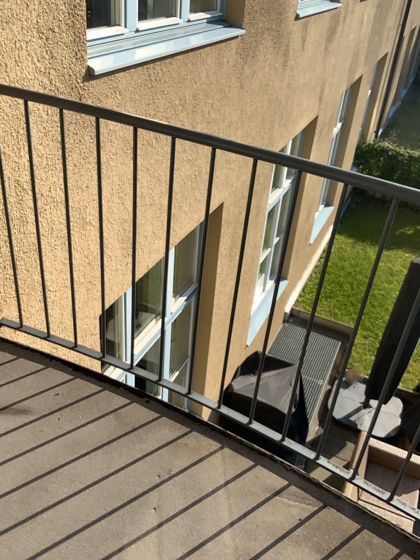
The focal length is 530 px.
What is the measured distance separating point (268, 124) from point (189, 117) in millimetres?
1697

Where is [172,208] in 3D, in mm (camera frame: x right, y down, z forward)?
(-263, -497, 3712)

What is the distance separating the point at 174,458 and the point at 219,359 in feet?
1.19

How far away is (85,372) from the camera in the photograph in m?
2.05

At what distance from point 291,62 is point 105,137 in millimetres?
2741

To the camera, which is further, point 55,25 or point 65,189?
point 55,25

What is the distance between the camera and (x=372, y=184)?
128cm

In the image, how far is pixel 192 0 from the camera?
134 inches

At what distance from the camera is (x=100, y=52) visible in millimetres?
2480

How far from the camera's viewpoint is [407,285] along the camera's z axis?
139cm

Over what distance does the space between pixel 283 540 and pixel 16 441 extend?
3.04 feet

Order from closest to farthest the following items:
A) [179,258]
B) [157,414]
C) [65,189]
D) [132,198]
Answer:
[65,189]
[157,414]
[132,198]
[179,258]

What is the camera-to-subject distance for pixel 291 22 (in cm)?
447

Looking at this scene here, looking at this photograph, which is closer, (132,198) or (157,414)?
(157,414)

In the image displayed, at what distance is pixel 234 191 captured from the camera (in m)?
4.40

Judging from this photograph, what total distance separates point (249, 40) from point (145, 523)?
350cm

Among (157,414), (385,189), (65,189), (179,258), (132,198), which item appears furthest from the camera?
(179,258)

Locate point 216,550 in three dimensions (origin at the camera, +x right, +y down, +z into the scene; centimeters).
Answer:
(2, 78, 152)

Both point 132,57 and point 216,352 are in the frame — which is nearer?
point 216,352

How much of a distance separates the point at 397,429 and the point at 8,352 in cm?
149

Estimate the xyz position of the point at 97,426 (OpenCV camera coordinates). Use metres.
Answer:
(-0.39, 0.51, 1.86)

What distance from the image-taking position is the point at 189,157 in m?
3.61

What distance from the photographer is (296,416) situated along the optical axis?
69.3 inches
